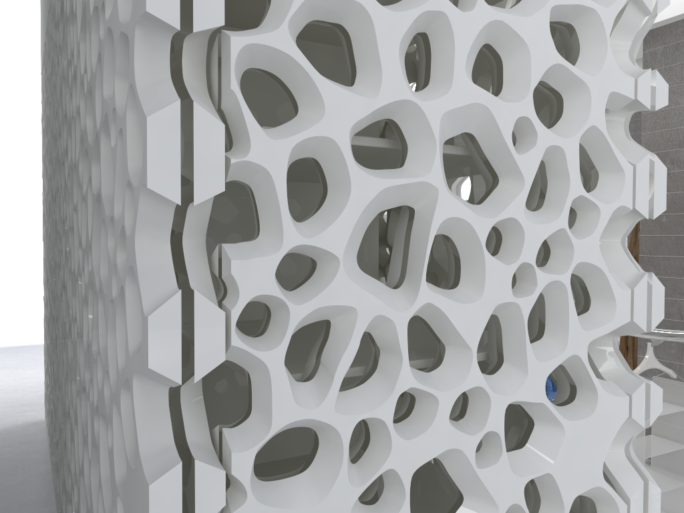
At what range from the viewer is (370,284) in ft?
3.64

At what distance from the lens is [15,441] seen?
4772mm

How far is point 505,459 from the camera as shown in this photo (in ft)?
4.10

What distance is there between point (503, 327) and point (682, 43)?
129 inches

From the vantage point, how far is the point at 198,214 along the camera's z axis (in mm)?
993

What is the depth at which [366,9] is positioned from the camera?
1059 mm

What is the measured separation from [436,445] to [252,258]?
1.74 feet

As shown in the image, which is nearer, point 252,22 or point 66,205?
point 252,22

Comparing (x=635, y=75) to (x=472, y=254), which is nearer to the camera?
(x=472, y=254)

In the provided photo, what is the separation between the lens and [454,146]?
135 centimetres

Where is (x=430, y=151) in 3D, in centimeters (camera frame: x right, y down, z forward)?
(17, -20, 115)

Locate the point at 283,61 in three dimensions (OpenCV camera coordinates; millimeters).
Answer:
(-99, -330, 1005)

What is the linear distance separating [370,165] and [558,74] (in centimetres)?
50

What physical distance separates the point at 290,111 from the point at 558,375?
1.19 m

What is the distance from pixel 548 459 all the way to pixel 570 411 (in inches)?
5.1

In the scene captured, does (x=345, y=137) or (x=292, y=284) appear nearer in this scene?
(x=345, y=137)

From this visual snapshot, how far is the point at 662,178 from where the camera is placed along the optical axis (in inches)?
58.2

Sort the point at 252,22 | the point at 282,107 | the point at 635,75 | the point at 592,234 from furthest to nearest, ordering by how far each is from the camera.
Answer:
1. the point at 282,107
2. the point at 252,22
3. the point at 635,75
4. the point at 592,234

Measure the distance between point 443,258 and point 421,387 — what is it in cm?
103

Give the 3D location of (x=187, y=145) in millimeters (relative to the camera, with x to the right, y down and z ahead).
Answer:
(-254, -183, 973)

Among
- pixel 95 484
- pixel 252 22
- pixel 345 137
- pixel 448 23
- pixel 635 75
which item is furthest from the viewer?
pixel 252 22

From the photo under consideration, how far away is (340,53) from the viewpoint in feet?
6.85

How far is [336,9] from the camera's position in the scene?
106cm
